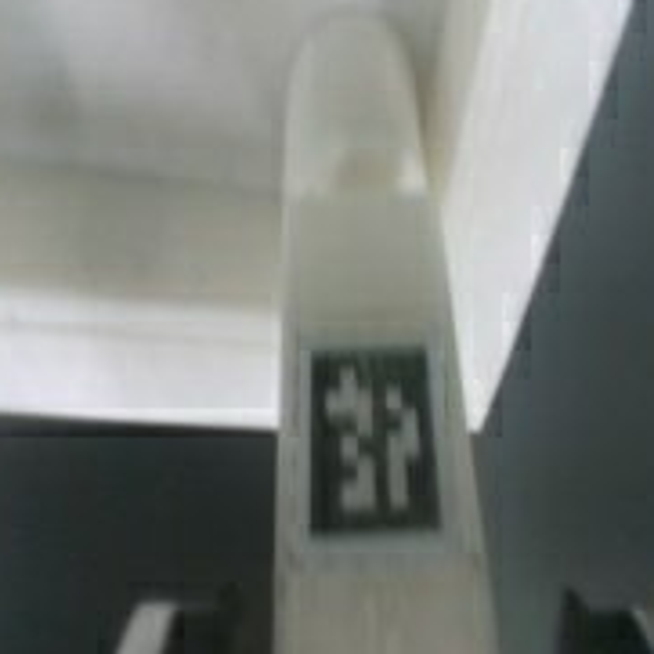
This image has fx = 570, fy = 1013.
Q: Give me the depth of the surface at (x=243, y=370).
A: 14.7 cm
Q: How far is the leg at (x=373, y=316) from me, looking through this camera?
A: 9.9 cm
